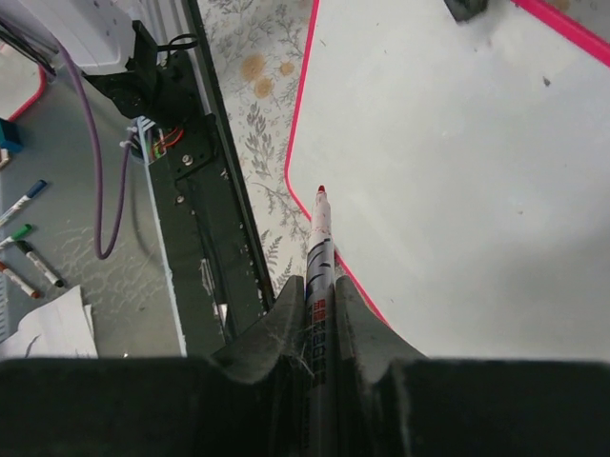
the point at <169, 256> further from lens than the point at <579, 339>
(Y/N)
Y
the point at <503, 64> further from lens than the point at <575, 36>
(Y/N)
Y
the point at <333, 157> further from lens than the point at <45, 137>
(Y/N)
N
I'd like the distance from the camera to the point at <185, 123>. Reply in plain English.
Approximately 58.2 centimeters.
How far does the point at <575, 36> sit from the point at <45, 137>? Reply in plain English.
They're about 81.9 centimeters apart.
